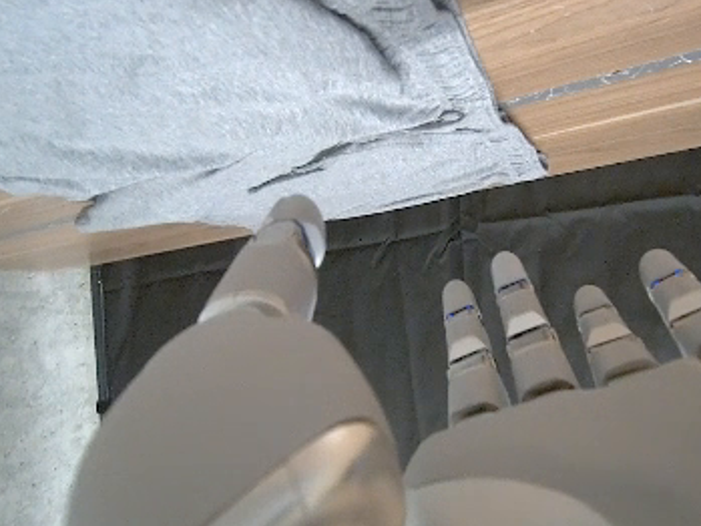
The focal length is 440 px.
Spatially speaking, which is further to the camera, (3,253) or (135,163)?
(3,253)

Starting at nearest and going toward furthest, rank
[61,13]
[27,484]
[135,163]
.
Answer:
[61,13]
[135,163]
[27,484]

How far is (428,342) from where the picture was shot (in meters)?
0.642

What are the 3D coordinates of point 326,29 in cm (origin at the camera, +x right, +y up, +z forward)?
(-0.9, 9.8, 21.5)

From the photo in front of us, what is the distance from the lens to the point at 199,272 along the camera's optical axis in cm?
87.7

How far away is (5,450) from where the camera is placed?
3.002ft

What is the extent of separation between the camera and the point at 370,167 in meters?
0.450

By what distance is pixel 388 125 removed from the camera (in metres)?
0.332

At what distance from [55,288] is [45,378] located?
16.9 cm

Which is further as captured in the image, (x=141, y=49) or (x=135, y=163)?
(x=135, y=163)

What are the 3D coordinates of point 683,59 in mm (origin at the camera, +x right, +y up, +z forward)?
(244, 137, 299)

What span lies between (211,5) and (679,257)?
0.555 metres

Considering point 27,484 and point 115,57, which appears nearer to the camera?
point 115,57

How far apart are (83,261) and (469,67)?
0.895 m

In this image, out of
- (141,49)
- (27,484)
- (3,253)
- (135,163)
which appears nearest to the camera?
(141,49)

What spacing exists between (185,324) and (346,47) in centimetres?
74.6

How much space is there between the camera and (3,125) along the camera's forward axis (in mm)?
365

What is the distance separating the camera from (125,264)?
97.4cm

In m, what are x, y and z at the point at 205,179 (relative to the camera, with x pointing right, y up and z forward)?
(-0.129, 0.069, 0.444)

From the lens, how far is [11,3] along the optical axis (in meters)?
0.218

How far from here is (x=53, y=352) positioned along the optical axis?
1001 mm

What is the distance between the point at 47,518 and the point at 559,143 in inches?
43.56
